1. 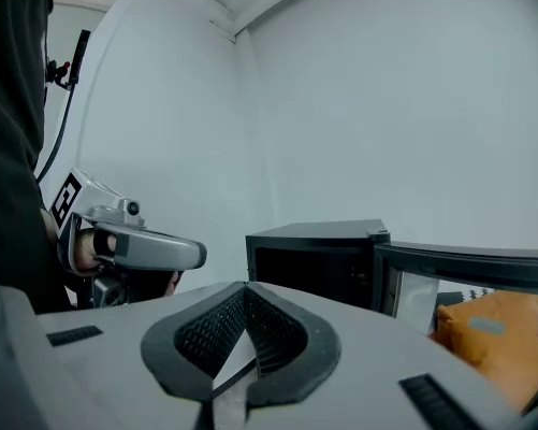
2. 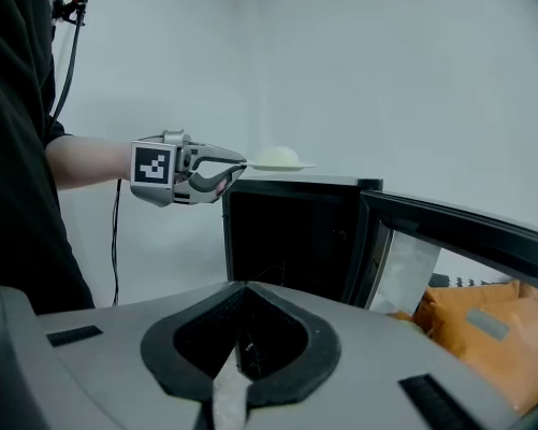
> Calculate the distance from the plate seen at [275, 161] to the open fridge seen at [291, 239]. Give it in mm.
~428 mm.
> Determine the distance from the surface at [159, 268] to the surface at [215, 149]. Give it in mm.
~648 mm.
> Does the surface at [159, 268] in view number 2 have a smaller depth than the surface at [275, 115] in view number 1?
Yes.
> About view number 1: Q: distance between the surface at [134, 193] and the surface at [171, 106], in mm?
~481 mm.
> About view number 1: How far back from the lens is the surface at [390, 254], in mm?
~234 mm.
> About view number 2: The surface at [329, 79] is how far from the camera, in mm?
~616 mm.
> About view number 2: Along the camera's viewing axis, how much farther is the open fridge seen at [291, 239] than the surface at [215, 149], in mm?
~410 mm.
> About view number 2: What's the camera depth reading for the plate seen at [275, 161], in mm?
~285 mm.
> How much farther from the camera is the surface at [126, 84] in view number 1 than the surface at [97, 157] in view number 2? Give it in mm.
287 mm.
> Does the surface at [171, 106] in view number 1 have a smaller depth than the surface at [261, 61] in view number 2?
Yes.
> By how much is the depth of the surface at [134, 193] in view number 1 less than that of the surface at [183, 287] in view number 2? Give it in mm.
214 mm.
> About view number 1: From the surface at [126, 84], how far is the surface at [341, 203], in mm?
~1198 mm.
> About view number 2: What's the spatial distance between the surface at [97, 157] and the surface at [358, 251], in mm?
~387 mm.
